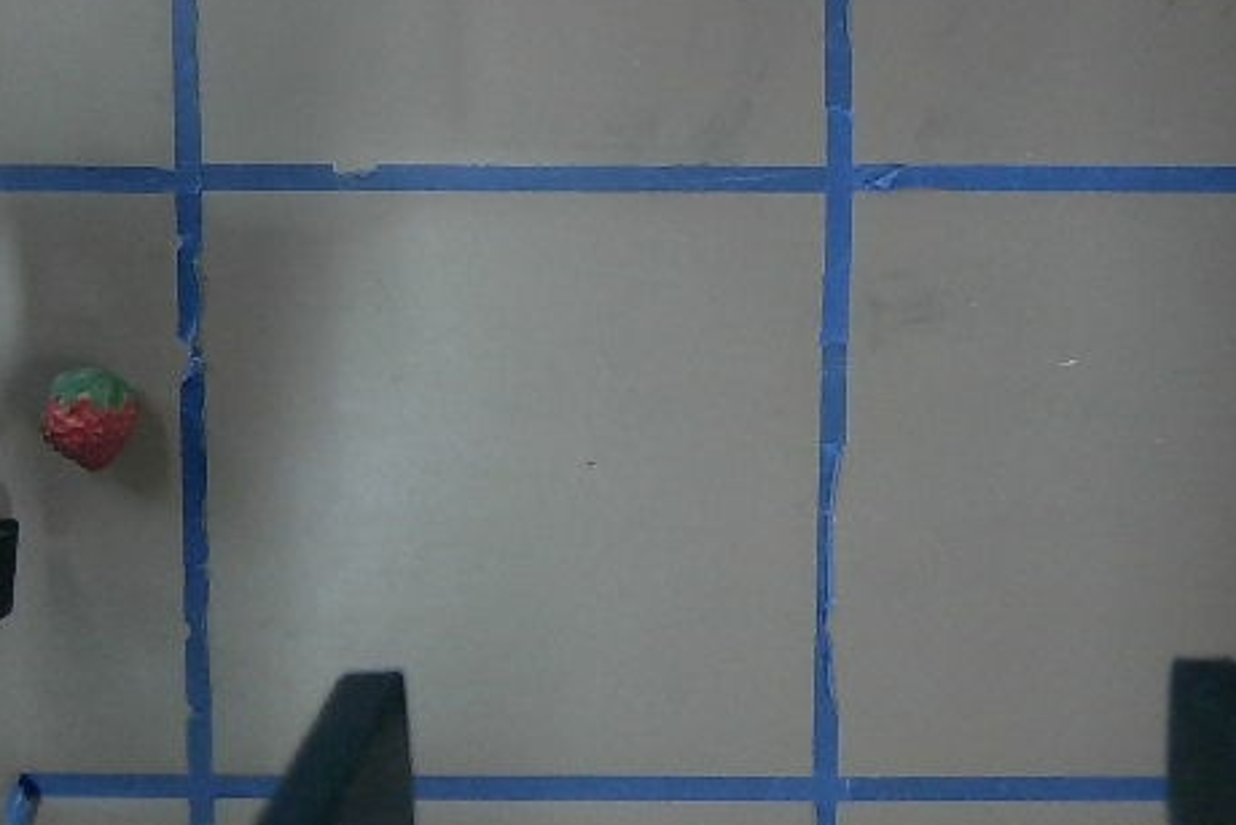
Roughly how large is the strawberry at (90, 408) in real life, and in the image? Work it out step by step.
Physical size ≈ 3.2 cm
Edge pixels: (67, 456), (109, 371)
Size in pixels = √((109 - 67)² + (456 - 371)²) = 95 px
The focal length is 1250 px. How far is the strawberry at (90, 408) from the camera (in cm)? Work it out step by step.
Depth = focal length × physical size / size in pixels = 1250 × 3.2 / 95 = 42.1 cm
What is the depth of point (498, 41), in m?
0.461
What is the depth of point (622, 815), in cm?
48.3
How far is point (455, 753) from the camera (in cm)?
48.1
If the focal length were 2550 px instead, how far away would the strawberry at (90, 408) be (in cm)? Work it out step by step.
Depth = focal length × physical size / size in pixels = 2550 × 3.2 / 95 = 85.9 cm
